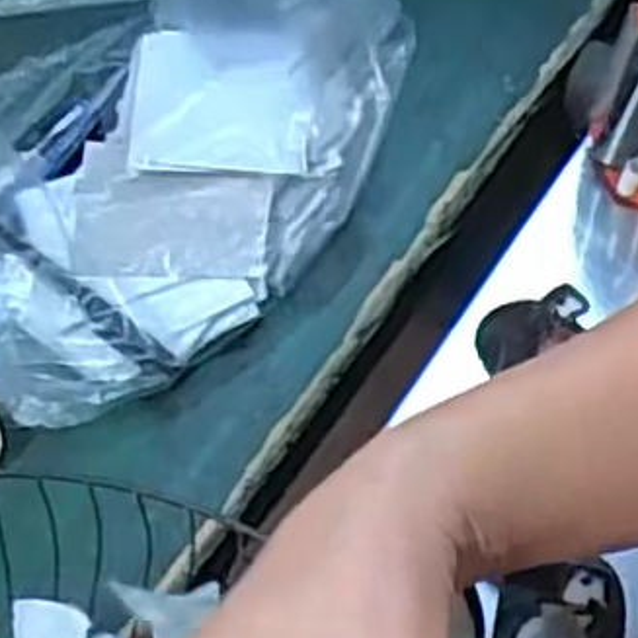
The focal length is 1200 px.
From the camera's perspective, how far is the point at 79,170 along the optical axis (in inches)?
22.03

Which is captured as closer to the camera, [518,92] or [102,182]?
[102,182]

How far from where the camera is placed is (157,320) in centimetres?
51.8

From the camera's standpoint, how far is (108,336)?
512mm

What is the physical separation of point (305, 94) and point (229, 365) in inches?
5.09

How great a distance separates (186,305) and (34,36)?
0.611ft

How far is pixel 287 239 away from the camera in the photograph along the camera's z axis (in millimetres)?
553

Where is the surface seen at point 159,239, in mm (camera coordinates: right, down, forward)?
(-72, -35, 538)

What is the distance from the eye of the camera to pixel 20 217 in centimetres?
54.1

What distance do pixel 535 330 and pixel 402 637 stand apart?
0.253 meters

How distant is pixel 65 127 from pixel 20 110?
46mm

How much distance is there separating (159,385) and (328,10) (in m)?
0.187

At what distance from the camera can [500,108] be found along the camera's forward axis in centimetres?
62.6

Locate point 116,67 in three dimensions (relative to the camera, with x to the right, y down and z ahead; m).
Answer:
(-0.104, -0.128, 0.622)

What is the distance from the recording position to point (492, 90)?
630mm

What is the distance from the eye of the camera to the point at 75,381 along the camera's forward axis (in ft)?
1.665

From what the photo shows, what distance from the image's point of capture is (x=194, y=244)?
54.1 cm

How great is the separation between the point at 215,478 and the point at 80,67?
0.249 metres

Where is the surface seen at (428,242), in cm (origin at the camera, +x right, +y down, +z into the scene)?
(5.2, -3.5, 57.7)

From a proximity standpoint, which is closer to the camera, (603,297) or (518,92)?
(603,297)
